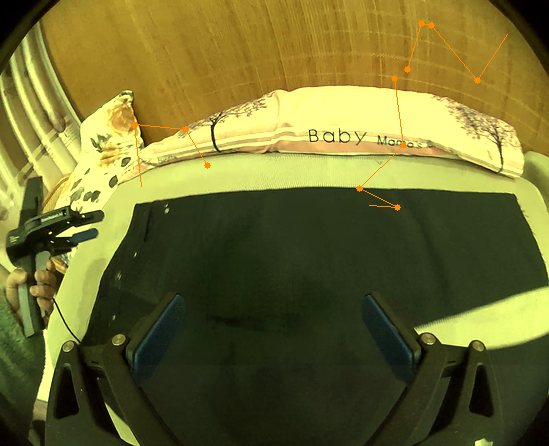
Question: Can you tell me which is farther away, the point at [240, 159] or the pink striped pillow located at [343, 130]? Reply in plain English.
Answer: Seen from the camera, of the point at [240, 159] and the pink striped pillow located at [343, 130] the further one is the point at [240, 159].

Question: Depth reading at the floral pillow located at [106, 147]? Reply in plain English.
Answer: Measured from the camera, the floral pillow located at [106, 147] is 0.561 m away.

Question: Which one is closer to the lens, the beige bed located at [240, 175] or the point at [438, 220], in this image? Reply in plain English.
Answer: Comparing the beige bed located at [240, 175] and the point at [438, 220], the smaller distance from the camera belongs to the point at [438, 220].

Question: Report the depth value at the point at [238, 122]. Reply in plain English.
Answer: In this image, the depth of the point at [238, 122] is roughly 0.356 m.

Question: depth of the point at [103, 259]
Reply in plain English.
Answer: Seen from the camera, the point at [103, 259] lies at a depth of 0.347 m.

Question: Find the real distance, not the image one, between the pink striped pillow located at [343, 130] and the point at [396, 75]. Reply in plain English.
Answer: Going straight from the pink striped pillow located at [343, 130] to the point at [396, 75] covers 0.240 m.

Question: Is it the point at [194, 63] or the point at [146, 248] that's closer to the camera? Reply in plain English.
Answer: Measured from the camera, the closer of the point at [194, 63] and the point at [146, 248] is the point at [146, 248].

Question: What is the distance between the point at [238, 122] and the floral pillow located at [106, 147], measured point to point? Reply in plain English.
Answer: The real-world distance between the point at [238, 122] and the floral pillow located at [106, 147] is approximately 0.601 m.

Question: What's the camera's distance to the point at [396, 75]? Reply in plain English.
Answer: Looking through the camera, the point at [396, 75] is about 0.307 m away.

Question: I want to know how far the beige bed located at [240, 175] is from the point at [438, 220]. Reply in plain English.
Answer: The real-world distance between the beige bed located at [240, 175] and the point at [438, 220] is approximately 0.330 m.

